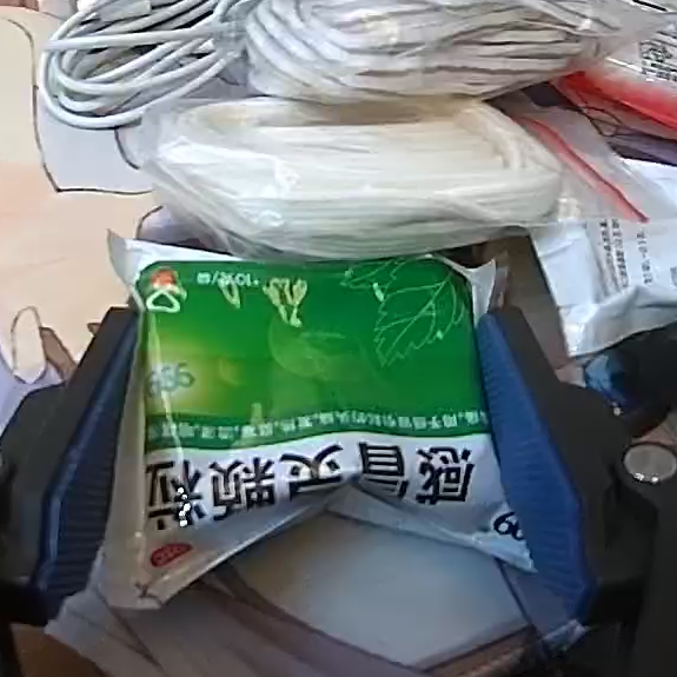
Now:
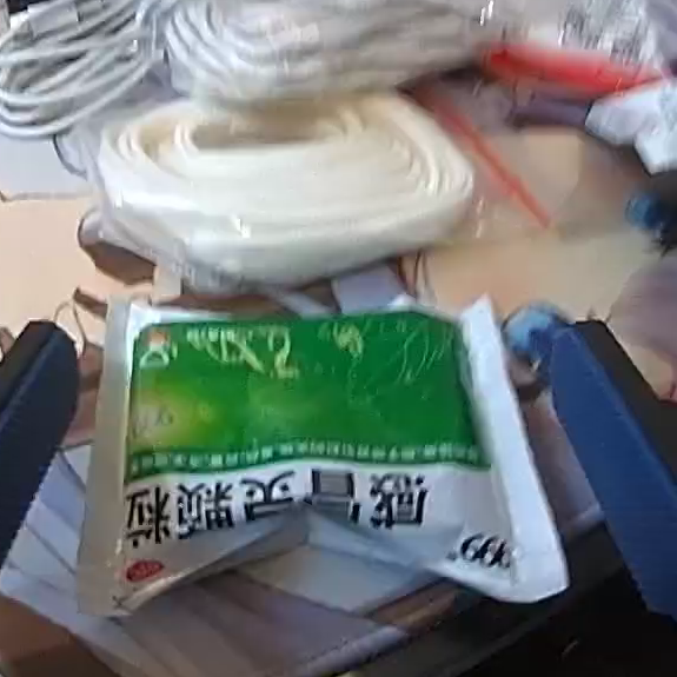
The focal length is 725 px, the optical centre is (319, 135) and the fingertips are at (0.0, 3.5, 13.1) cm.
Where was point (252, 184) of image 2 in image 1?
[335, 182]
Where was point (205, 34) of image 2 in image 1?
[293, 24]
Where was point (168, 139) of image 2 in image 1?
[249, 129]
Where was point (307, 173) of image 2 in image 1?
[390, 175]
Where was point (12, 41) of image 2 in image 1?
[78, 25]
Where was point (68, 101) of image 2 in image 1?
[135, 93]
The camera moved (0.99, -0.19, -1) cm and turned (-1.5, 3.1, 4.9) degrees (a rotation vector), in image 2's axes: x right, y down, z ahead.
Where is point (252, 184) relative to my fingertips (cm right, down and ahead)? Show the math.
Same point in image 1: (335, 182)
Lens distortion: small
With the camera's turn undone = (335, 182) rotated by (1.5, -3.1, -4.9) degrees = (299, 163)
Disparity in x = 299 - 252 = 47 px
Pixels from centre = 299 - 319 = -20 px
Depth = (focal length · move right - pixels from centre · move ahead) / disparity = (725 · 0.99 - (-20) · (-1)) / 47 = (717.75 - 20) / 47 = 697.75 / 47 = 14.8 cm
Right of the camera = (x - centre x) · depth / focal length = (252 - 319) · 14.8 / 725 = -1.4 cm
Down from the camera = (y - centre y) · depth / focal length = (184 - 135) · 14.8 / 725 = 1.0 cm
Offset = (right, down, depth) - fingertips = (-1.4, 1.0, 14.8) - (0.0, 3.5, 13.1) = (-1.4, -2.5, 1.7) cm
Would closing now pinch that exact spot? no
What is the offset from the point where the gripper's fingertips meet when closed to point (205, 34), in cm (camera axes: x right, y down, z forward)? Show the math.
Same point in image 1: (293, 24)
Lens distortion: small
With the camera's turn undone = (293, 24) rotated by (1.5, -3.1, -4.9) degrees = (243, 8)
Disparity in x = 243 - 205 = 38 px
Pixels from centre = 243 - 319 = -76 px
Depth = (focal length · move right - pixels from centre · move ahead) / disparity = (725 · 0.99 - (-76) · (-1)) / 38 = (717.75 - 76) / 38 = 641.75 / 38 = 16.9 cm
Right of the camera = (x - centre x) · depth / focal length = (205 - 319) · 16.9 / 725 = -2.7 cm
Down from the camera = (y - centre y) · depth / focal length = (34 - 135) · 16.9 / 725 = -2.4 cm
Offset = (right, down, depth) - fingertips = (-2.7, -2.4, 16.9) - (0.0, 3.5, 13.1) = (-2.7, -5.9, 3.8) cm
Would closing now pinch that exact spot? no
